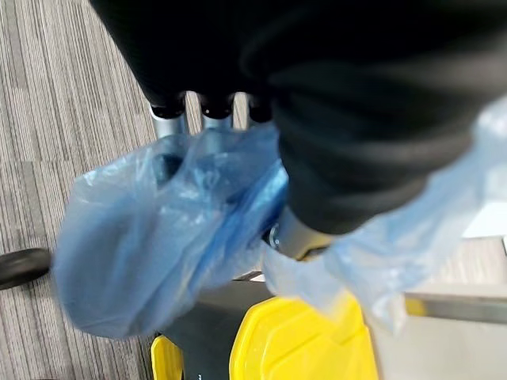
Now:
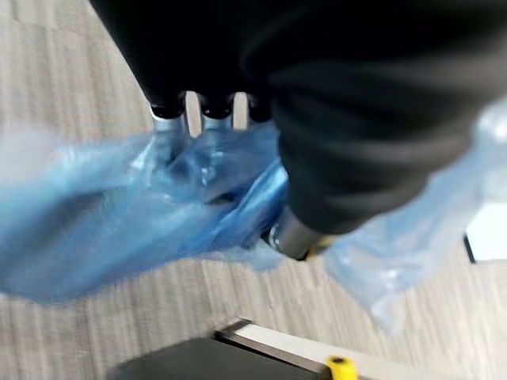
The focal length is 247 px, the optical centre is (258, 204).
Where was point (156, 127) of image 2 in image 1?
on the gripper
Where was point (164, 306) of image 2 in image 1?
hidden
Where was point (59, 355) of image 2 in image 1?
hidden
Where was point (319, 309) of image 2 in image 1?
hidden
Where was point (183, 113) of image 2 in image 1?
on the gripper
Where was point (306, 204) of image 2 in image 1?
on the gripper
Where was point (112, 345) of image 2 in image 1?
hidden
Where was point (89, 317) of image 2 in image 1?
hidden
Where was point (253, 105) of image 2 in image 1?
on the gripper
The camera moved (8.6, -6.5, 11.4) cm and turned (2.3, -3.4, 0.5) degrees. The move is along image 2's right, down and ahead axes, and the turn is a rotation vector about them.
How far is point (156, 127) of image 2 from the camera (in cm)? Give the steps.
In image 1: it moves with the camera, so can't triangulate
Depth by eye ≈ 12.0 cm
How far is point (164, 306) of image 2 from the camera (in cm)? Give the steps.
In image 1: hidden, so can't triangulate
Depth by eye ≈ 56.0 cm
